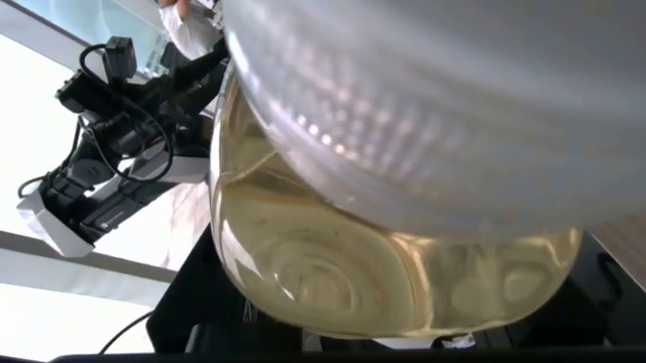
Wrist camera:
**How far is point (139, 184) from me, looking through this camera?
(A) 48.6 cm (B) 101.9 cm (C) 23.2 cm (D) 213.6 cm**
A

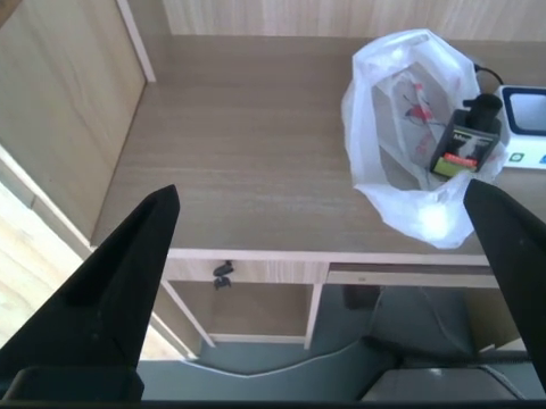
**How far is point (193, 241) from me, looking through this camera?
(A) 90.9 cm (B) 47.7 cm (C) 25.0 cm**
B

